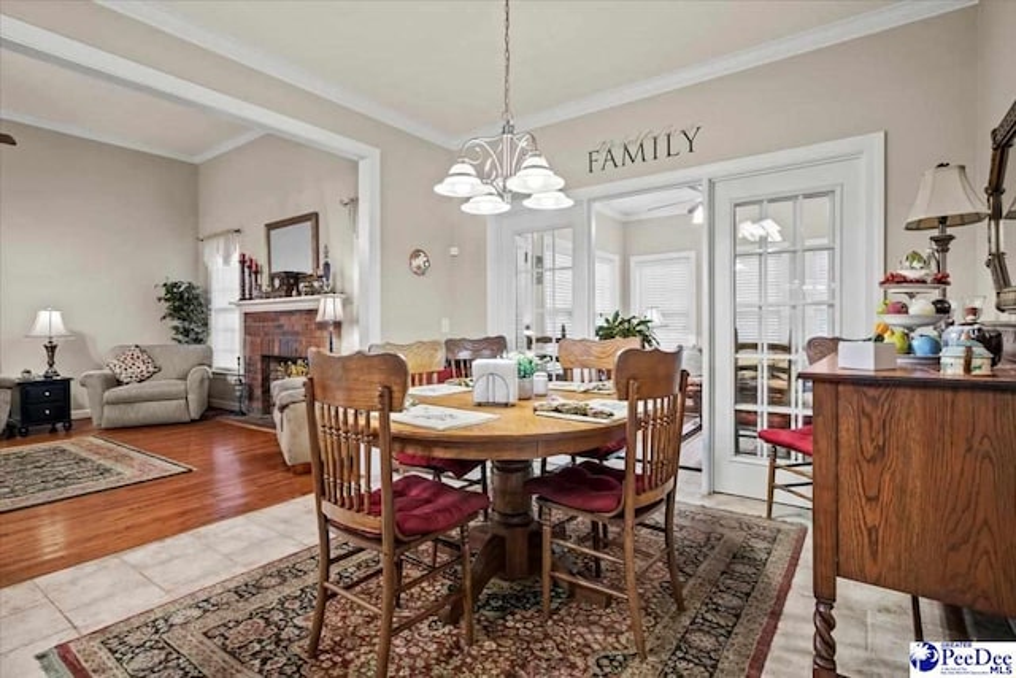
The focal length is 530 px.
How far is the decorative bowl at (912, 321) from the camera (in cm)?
156.9
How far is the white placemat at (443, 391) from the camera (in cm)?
260.1
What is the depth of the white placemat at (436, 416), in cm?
188.1
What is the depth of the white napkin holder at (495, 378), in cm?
217.2
